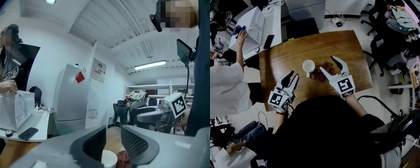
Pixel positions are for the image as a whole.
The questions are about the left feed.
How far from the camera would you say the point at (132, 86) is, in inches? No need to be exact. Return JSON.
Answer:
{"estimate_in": 105}
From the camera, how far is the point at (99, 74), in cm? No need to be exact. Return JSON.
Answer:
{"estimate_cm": 178}
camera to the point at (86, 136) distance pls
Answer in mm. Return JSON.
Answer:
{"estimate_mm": 62}
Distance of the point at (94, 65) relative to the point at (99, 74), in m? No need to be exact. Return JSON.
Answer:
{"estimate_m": 0.26}
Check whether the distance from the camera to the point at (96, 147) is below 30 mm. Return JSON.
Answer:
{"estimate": false}
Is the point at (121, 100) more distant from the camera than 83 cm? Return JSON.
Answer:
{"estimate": true}
